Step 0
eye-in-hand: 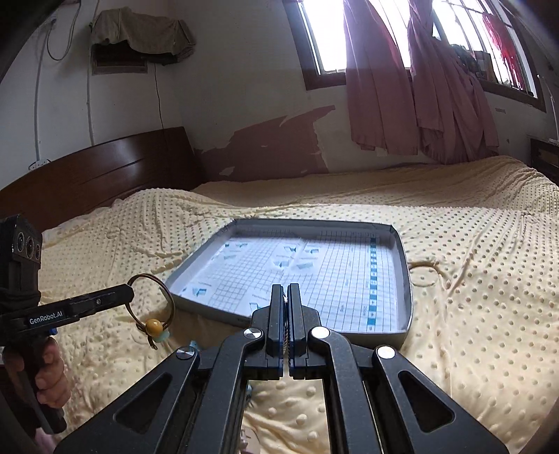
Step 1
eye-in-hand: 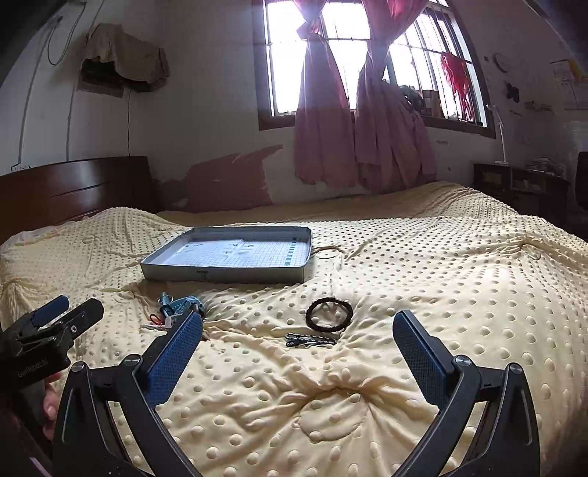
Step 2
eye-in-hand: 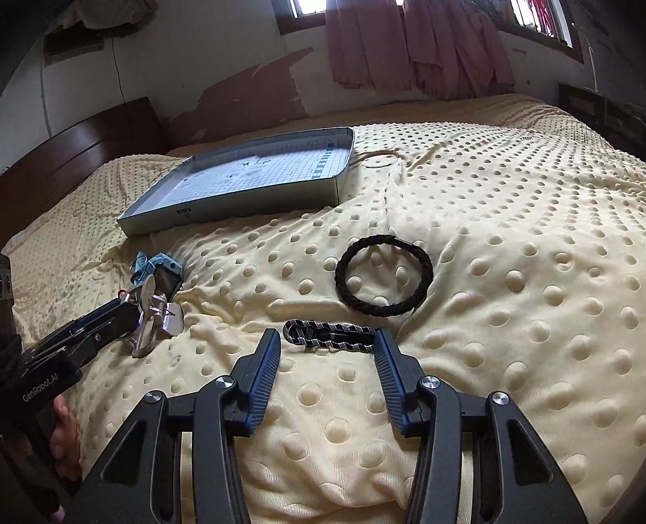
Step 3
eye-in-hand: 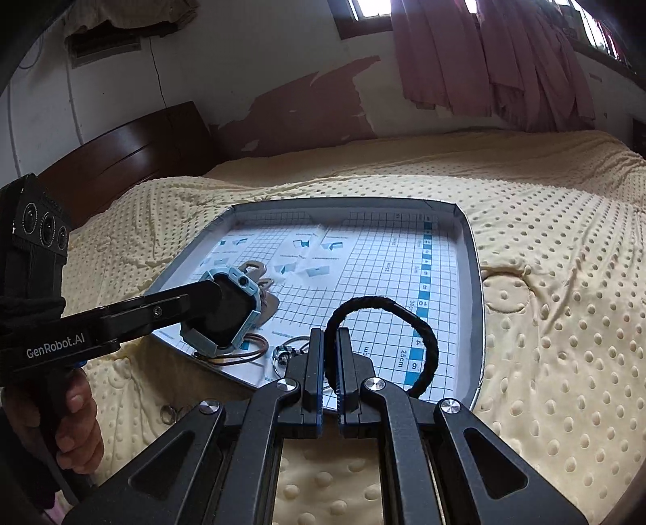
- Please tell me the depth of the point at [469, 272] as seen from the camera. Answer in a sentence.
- The depth is 19.4cm.
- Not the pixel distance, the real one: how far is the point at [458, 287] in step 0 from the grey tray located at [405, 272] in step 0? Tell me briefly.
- About 9.3cm apart.
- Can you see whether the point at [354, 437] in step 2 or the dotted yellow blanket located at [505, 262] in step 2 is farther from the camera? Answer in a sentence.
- I think the dotted yellow blanket located at [505, 262] in step 2.
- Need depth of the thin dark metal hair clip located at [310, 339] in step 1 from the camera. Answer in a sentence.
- The depth is 24.0cm.
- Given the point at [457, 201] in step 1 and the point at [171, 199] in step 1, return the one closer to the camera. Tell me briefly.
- The point at [457, 201] in step 1.
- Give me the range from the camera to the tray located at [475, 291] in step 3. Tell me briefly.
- Around 17.0cm.
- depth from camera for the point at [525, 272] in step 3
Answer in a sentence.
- The depth is 18.1cm.
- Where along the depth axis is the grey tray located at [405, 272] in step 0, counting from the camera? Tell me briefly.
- About 25.2cm from the camera.
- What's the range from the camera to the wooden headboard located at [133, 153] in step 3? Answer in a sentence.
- The depth is 74.7cm.
